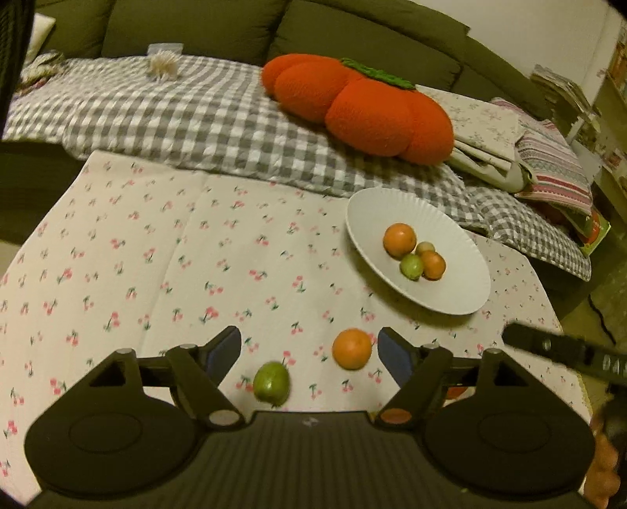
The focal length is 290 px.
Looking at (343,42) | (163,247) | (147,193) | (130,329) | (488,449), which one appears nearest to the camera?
(488,449)

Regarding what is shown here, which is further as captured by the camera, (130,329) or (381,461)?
(130,329)

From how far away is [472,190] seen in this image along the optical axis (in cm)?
60.3

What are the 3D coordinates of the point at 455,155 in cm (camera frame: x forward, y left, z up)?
(57.8, -33.3, 24.7)

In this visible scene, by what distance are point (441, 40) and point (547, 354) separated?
3.200 ft

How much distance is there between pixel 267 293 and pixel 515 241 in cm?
51.6

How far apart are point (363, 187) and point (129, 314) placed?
1.118 feet

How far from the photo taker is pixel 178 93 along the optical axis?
374 mm

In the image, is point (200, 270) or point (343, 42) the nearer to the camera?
point (200, 270)

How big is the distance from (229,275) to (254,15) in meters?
0.80

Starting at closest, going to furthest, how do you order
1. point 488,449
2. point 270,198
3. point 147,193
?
point 488,449, point 147,193, point 270,198

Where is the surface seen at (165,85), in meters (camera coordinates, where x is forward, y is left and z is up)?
(0.396, 0.251, 0.310)

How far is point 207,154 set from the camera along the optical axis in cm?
35.6

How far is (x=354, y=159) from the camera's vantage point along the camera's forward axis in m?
0.42

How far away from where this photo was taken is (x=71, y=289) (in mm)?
203

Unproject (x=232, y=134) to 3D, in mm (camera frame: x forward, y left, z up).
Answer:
(365, 106, 176)

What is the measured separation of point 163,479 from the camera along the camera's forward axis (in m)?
0.04

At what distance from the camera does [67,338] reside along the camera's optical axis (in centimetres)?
17.6

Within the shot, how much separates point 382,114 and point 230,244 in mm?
273

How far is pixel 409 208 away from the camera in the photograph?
40.9 centimetres

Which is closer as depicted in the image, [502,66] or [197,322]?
[197,322]

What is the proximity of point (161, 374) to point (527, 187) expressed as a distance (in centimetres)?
80.8

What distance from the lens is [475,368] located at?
0.08m
